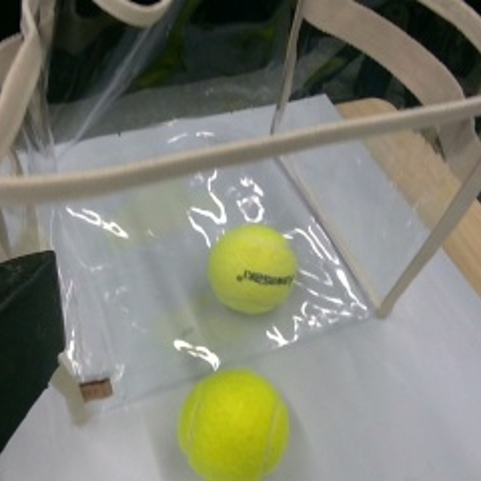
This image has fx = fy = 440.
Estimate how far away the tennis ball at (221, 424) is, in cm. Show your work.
Actual span ~ 6.3 cm
Endpoints: (179, 424), (287, 424)
Apparent span = 287 - 179 = 108 px
Distance = focal length * actual span / apparent span = 440 * 6.3 / 108 = 25.7 cm
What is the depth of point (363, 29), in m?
0.299
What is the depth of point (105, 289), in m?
0.348
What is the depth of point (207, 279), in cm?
36.3
